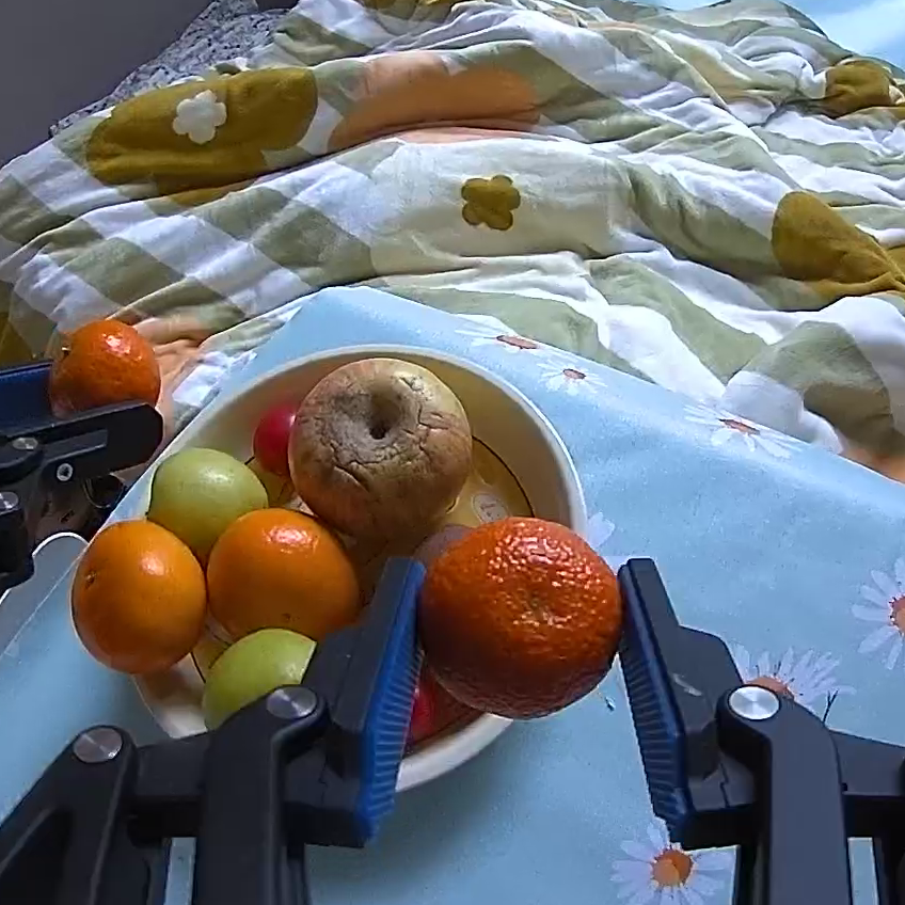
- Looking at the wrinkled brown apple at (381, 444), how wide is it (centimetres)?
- around 7.1 centimetres
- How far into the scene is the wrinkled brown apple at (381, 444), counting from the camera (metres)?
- around 0.238 metres
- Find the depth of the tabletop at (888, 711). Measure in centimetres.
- around 21.0 centimetres
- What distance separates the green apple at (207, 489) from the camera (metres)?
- around 0.244 metres
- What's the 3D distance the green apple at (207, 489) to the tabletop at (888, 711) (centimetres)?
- around 28.7 centimetres
